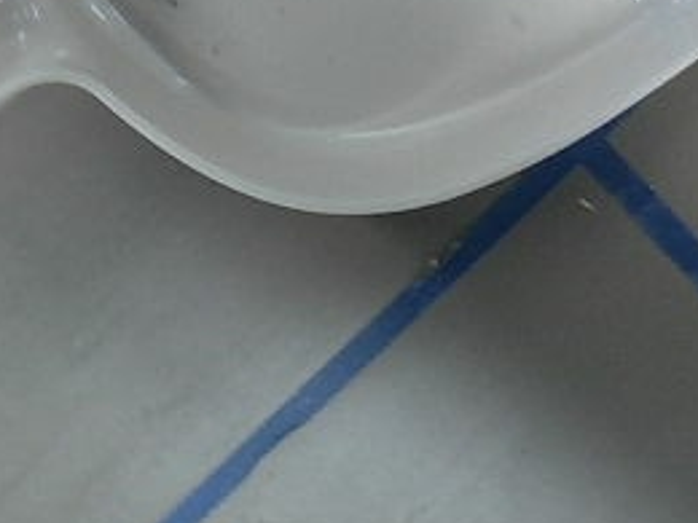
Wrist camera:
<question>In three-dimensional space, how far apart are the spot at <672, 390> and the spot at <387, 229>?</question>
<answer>10.7 cm.</answer>
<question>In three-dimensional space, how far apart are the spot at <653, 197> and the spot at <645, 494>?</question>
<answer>9.9 cm.</answer>
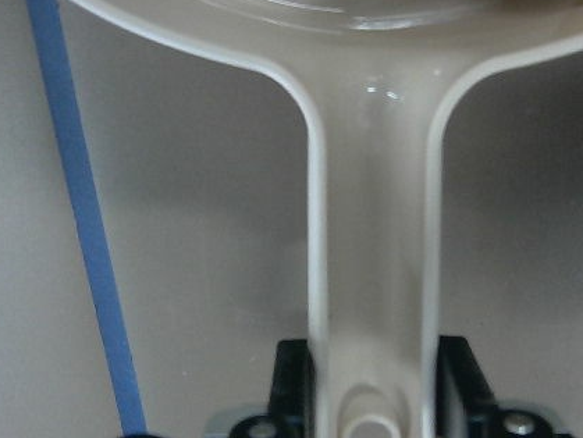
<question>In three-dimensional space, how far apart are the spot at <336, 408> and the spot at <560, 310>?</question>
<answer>11.2 cm.</answer>
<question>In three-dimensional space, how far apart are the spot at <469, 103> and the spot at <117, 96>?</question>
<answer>11.5 cm.</answer>
